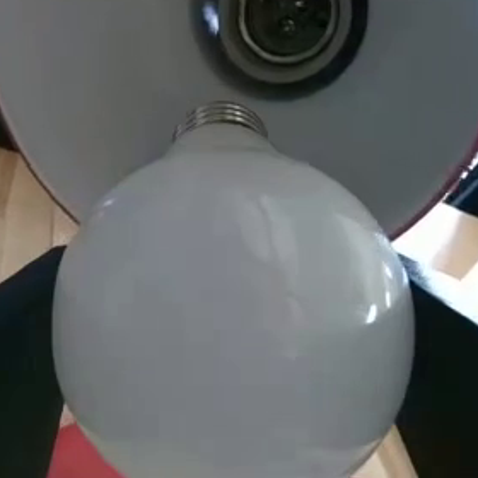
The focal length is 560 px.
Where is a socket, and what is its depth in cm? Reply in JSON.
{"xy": [285, 11], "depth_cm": 14.9}
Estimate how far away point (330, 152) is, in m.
0.150
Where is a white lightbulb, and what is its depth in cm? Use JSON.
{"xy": [236, 311], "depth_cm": 7.0}
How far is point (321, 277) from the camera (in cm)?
7.1
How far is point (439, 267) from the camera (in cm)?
89.5
